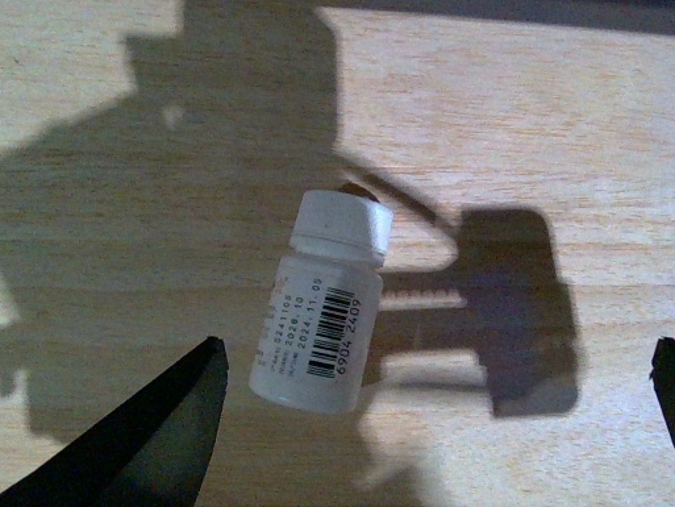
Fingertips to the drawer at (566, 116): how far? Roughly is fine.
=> Something like 4 in.
